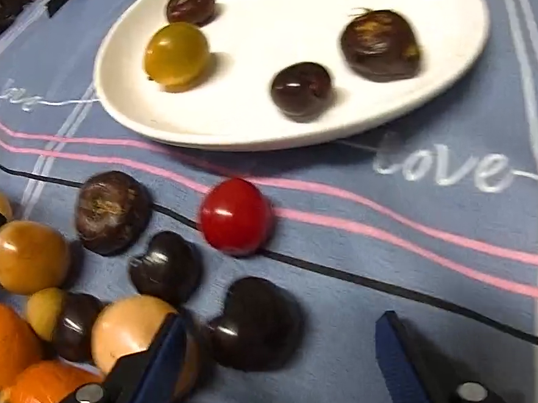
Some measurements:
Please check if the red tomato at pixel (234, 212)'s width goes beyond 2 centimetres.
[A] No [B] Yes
B
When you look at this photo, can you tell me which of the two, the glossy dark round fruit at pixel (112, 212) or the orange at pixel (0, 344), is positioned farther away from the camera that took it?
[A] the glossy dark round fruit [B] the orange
A
